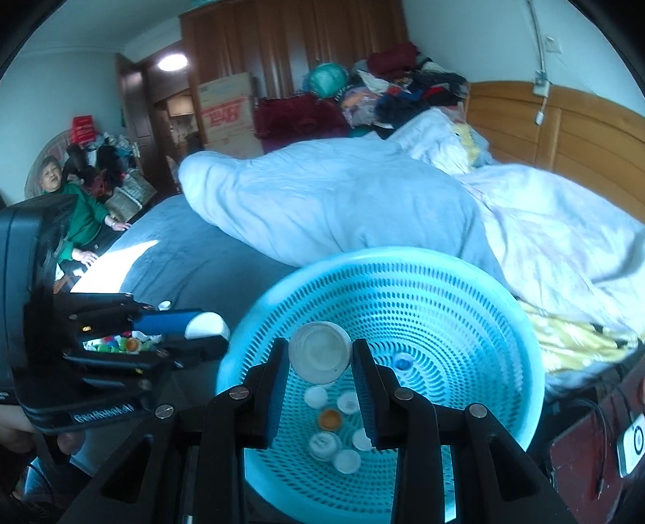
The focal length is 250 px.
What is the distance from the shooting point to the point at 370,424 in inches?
2.66

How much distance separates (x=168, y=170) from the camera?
2.530 meters

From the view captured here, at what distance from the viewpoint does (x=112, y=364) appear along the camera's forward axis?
0.088 metres

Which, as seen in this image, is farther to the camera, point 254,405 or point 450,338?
point 450,338

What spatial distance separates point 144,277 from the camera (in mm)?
627

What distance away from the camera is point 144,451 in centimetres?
4.3

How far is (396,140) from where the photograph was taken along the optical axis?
3.829ft

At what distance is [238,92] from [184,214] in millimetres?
1118

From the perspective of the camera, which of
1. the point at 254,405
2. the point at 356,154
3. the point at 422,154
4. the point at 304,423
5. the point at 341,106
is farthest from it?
the point at 341,106

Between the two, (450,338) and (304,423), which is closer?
(304,423)

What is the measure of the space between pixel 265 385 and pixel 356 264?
1.004 ft

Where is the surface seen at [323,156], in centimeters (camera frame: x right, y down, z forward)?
(0.6, -49.9, 111.2)

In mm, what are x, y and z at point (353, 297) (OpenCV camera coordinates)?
(48, 55, 390)

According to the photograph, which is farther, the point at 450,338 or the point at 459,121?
the point at 459,121

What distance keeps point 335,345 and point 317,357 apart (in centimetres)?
1.0

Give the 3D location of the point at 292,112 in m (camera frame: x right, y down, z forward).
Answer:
(-0.197, -1.025, 1.491)

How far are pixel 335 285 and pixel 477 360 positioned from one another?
0.239 metres

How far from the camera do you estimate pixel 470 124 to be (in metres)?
1.118

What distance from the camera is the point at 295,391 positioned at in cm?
32.1

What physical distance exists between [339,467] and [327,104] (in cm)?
186.0

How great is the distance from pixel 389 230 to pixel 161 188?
266.7 centimetres

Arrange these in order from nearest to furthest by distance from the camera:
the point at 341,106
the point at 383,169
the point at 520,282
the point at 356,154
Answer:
the point at 520,282
the point at 383,169
the point at 356,154
the point at 341,106

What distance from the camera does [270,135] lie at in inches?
59.27
